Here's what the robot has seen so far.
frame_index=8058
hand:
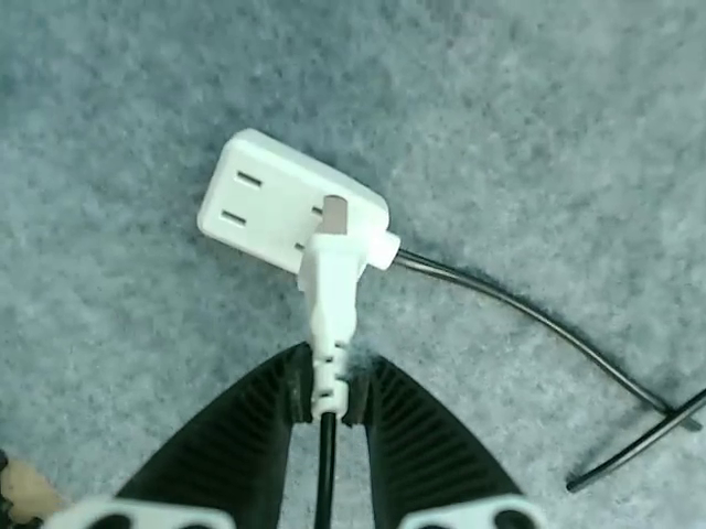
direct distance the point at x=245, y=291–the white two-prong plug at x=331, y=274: 51 mm.
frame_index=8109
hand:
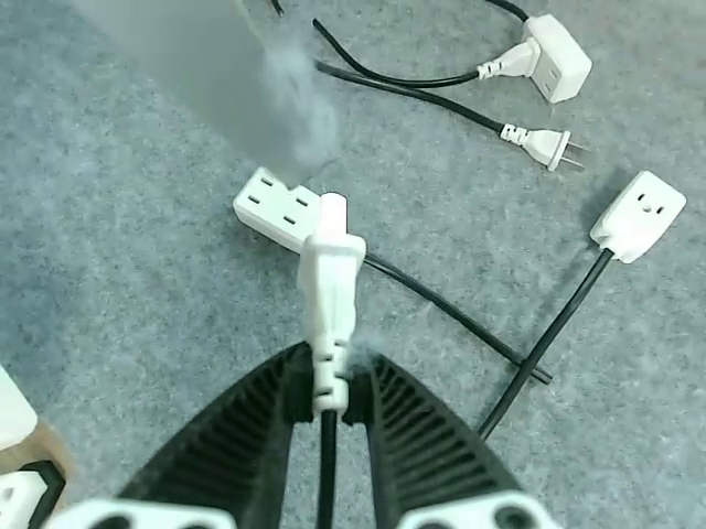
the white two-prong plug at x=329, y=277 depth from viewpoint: 129 mm.
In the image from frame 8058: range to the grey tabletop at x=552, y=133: 145 mm.
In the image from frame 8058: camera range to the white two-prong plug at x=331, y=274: 126 mm.
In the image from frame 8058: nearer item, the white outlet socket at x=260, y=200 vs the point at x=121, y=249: The white outlet socket at x=260, y=200.
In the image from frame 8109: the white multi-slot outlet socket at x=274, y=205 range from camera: 256 mm.
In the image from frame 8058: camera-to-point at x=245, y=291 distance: 165 mm.
